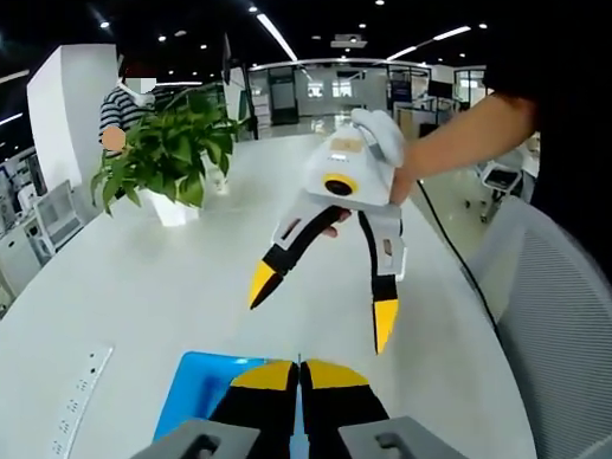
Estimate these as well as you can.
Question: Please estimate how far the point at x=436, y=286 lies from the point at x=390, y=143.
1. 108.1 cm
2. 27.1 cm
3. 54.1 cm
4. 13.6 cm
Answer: 2

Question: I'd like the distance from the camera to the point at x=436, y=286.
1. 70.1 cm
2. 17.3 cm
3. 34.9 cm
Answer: 3

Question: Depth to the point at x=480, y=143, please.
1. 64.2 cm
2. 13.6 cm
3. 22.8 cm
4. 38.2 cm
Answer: 3

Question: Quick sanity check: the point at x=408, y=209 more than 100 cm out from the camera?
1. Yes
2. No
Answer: 2

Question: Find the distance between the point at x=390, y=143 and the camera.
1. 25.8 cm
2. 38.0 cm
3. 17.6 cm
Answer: 3

